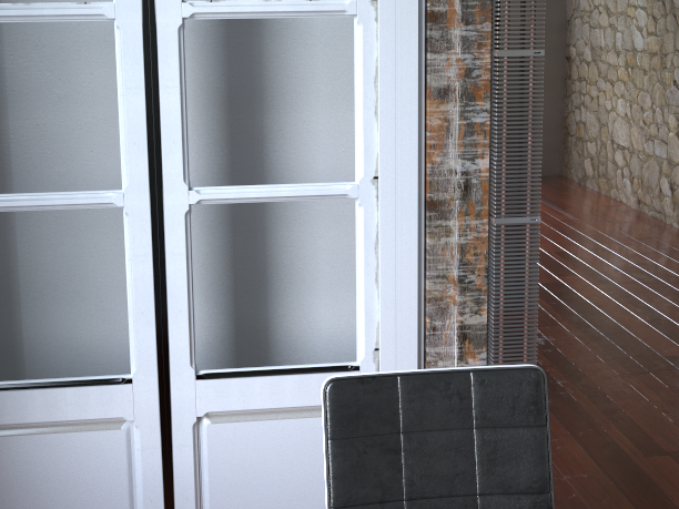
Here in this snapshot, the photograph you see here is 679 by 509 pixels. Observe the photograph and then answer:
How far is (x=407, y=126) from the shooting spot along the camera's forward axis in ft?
7.55

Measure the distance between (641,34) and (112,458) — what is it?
622 cm

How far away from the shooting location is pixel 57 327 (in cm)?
267

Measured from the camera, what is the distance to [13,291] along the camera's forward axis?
263 centimetres

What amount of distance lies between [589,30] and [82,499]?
7100 millimetres

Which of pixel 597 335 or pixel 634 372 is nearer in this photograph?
pixel 634 372

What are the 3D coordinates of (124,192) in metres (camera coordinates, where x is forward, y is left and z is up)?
(2.26, 0.50, 0.14)

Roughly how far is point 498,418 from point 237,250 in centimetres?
104

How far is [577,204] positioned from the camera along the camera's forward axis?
7.97 m

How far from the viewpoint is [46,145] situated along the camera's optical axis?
2550mm

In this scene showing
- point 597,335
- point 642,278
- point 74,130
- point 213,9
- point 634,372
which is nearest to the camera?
point 213,9

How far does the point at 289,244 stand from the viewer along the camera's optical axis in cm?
271

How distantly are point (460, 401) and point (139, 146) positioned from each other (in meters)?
0.93

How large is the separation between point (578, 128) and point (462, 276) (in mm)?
6797

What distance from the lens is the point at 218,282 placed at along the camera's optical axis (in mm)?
2705

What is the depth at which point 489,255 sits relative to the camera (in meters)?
2.41

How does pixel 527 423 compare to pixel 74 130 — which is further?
pixel 74 130

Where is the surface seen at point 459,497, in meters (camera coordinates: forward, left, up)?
(1.89, -0.22, -0.45)

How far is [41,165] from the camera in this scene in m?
2.56

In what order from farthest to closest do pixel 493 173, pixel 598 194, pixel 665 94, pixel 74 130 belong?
pixel 598 194 → pixel 665 94 → pixel 74 130 → pixel 493 173

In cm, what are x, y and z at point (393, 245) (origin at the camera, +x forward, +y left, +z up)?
(237, -13, 2)

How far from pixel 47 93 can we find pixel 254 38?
56cm

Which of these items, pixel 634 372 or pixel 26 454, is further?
pixel 634 372
